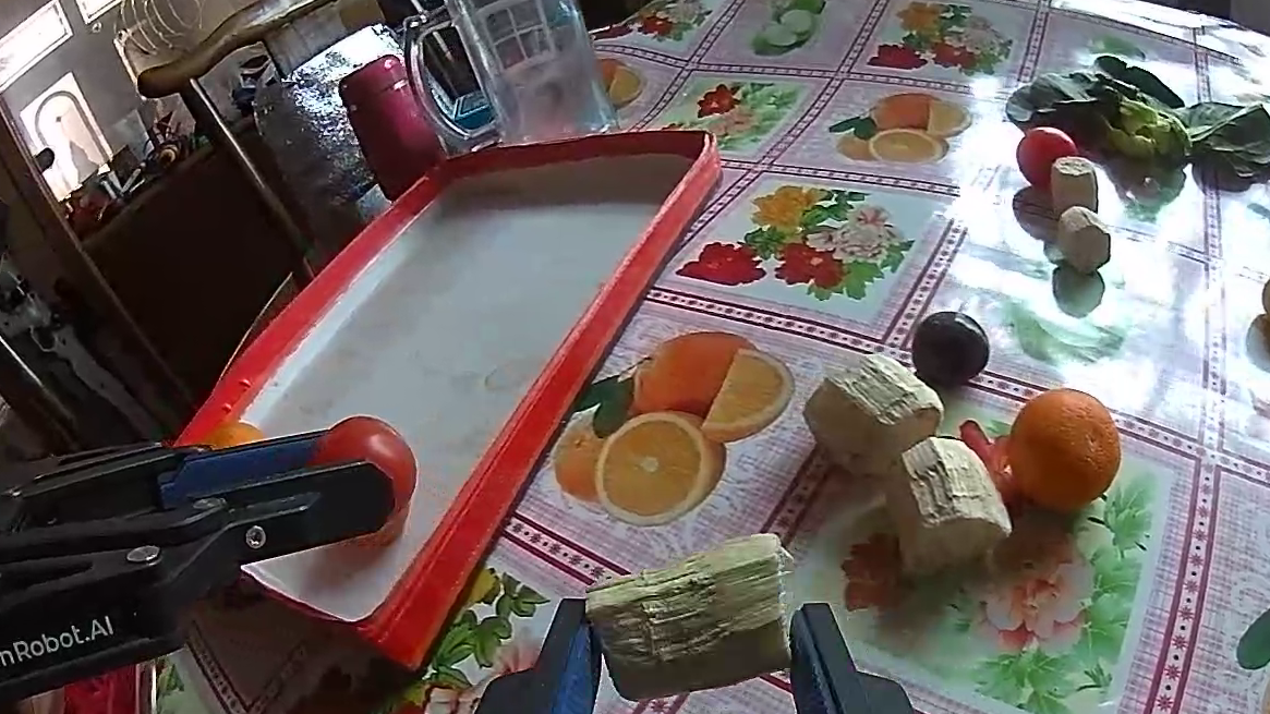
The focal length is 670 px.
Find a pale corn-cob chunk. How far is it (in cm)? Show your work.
Pixel: (688, 620)
Edge pixels: (606, 655), (789, 594)
Size in the image = √((789 - 606)² + (655 - 594)²) = 193 px
True size ≈ 3.3 cm
Distance from the camera = focal length · true size / size in the image = 670 · 3.3 / 193 = 11.5 cm
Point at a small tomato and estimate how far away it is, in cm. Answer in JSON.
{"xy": [1043, 153], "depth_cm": 26.6}
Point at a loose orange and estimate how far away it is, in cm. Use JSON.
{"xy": [1064, 448], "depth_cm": 16.3}
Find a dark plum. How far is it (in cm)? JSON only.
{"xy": [948, 346], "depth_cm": 21.0}
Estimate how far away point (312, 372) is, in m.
0.326
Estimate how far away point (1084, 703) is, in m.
0.141
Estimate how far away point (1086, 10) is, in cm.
35.4
